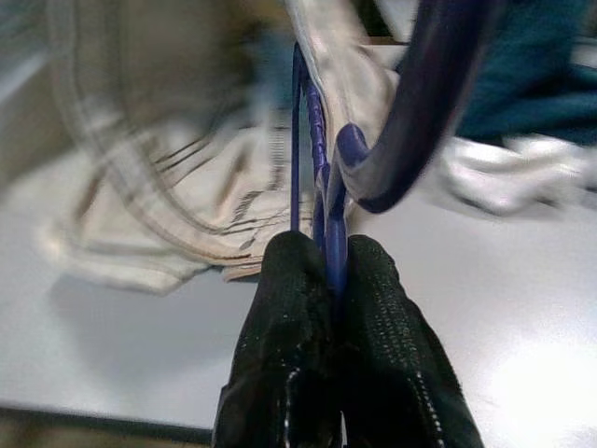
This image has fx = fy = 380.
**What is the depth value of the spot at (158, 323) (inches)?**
7.3 inches.

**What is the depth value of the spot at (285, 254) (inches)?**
3.0 inches.

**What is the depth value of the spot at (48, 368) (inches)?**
6.5 inches.

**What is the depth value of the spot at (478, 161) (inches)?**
10.4 inches.

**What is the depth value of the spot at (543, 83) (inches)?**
11.2 inches.

